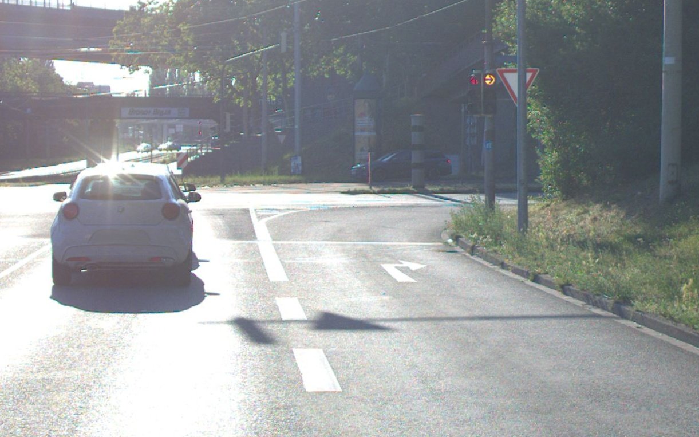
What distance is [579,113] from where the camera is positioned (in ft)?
134

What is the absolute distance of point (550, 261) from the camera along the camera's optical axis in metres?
27.0

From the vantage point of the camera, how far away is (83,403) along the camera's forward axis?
41.2ft

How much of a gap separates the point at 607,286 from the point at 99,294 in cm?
573

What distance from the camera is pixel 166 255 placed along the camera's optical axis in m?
23.7

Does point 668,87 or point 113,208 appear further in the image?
point 668,87

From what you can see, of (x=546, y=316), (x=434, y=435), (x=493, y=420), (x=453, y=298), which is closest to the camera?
(x=434, y=435)

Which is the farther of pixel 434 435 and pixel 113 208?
pixel 113 208

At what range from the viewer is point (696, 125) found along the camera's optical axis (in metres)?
37.7

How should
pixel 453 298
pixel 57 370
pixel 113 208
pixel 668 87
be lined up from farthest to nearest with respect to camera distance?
pixel 668 87 → pixel 113 208 → pixel 453 298 → pixel 57 370

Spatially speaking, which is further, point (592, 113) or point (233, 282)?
point (592, 113)

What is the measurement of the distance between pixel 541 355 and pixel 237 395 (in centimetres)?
371

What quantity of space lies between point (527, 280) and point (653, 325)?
6226mm

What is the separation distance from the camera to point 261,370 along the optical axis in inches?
574

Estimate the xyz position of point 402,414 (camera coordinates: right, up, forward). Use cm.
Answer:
(33, -121, 1220)

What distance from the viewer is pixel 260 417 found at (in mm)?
12011

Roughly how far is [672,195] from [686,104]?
2053 mm

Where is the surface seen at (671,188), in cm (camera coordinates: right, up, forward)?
(586, 55, 3556)

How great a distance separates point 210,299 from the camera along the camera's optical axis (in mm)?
21455

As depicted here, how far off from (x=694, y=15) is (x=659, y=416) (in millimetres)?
21942

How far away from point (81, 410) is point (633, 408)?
3507mm

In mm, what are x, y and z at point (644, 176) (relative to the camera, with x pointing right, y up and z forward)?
(5842, 823, 38667)

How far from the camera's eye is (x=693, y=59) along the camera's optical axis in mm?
33353
